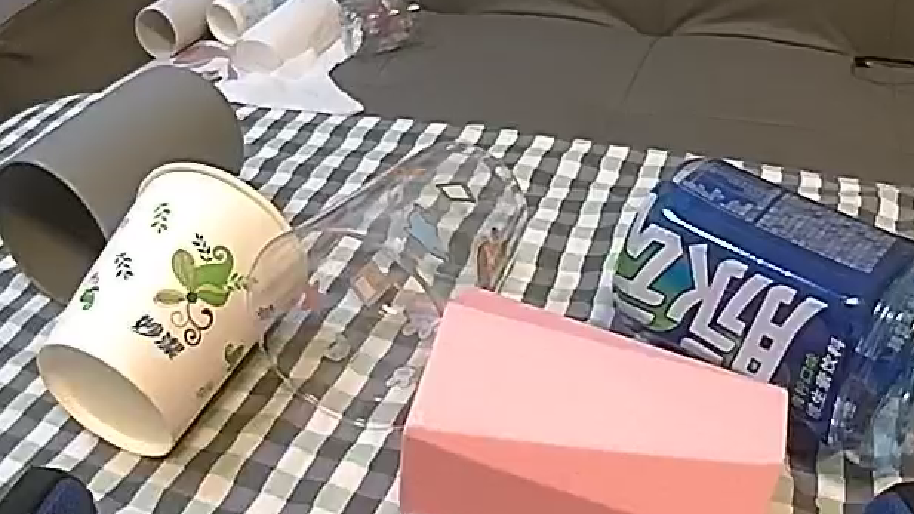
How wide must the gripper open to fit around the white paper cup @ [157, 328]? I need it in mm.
~58 mm.
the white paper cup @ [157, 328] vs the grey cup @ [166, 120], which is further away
The grey cup.
